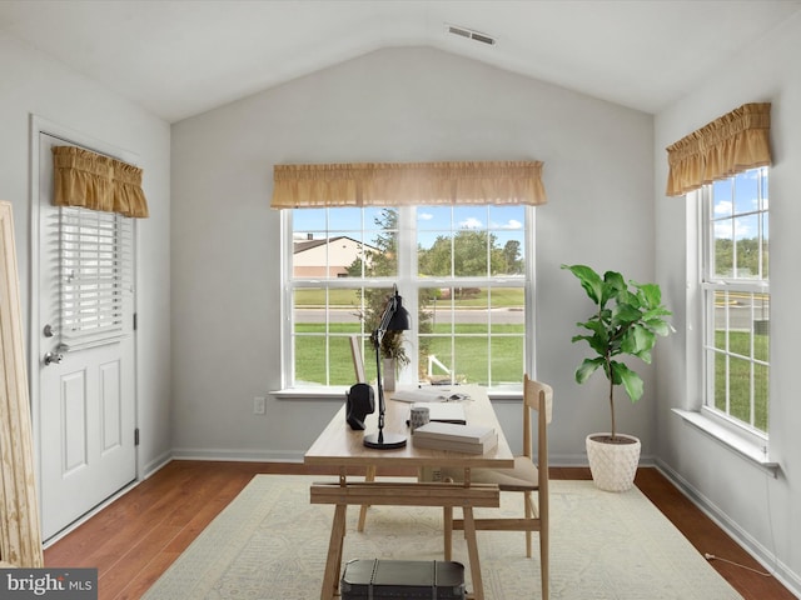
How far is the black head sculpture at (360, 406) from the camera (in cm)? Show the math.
Endpoints: (360, 382), (360, 430)
Real size ≈ 21.1 cm
Size in pixels = 430 - 382 = 48 px
Focal length ≈ 640 px
Depth = focal length * real size / size in pixels = 640 * 21.1 / 48 = 281.3 cm
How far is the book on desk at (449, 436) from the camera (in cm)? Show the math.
Endpoints: (412, 433), (497, 442)
Real size ≈ 33.9 cm
Size in pixels = sqrt((497 - 412)^2 + (442 - 433)^2) = 85 px
Depth = focal length * real size / size in pixels = 640 * 33.9 / 85 = 255.2 cm
